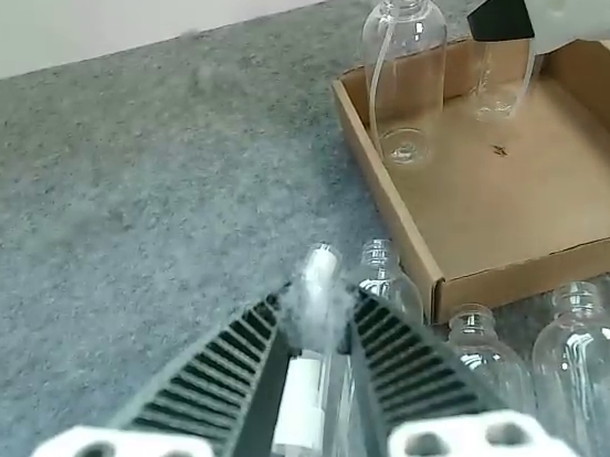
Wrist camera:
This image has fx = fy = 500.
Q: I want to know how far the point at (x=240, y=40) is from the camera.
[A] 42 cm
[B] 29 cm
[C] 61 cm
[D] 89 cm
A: A
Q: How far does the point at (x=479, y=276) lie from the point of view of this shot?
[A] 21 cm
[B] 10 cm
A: A
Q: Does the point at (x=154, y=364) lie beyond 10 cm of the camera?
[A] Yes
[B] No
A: A
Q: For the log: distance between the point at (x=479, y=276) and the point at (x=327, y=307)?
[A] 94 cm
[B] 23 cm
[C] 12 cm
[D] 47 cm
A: C
